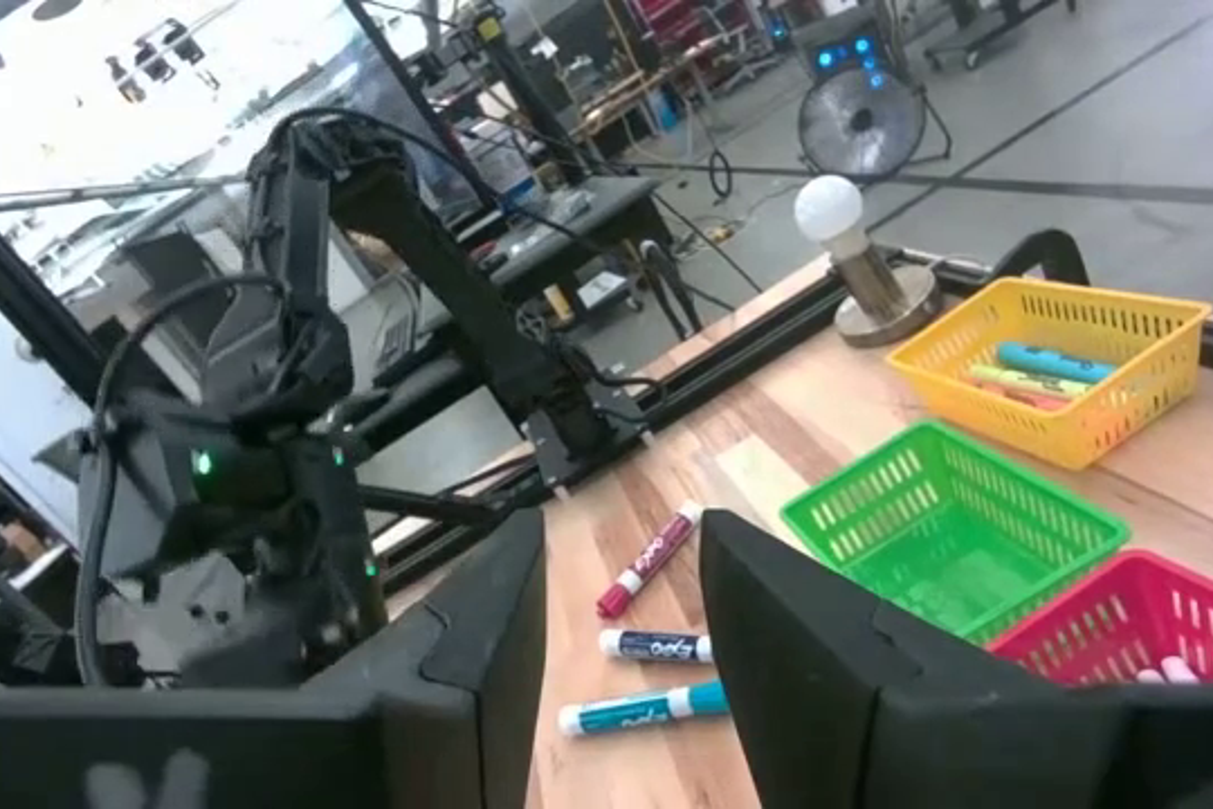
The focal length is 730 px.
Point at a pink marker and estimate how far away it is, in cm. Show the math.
Position in the image: (677, 531)
Edges: (602, 616), (697, 505)
Apparent size = sqrt((697 - 602)^2 + (616 - 505)^2) = 146 px
Real size ≈ 11.9 cm
Depth = focal length * real size / apparent size = 730 * 11.9 / 146 = 59.5 cm
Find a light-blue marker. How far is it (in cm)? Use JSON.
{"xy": [692, 700], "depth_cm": 42.5}
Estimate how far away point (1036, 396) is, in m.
0.476
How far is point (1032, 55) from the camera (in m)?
3.661
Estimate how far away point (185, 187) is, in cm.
399.2
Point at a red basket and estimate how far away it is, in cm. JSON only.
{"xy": [1142, 614], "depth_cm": 30.5}
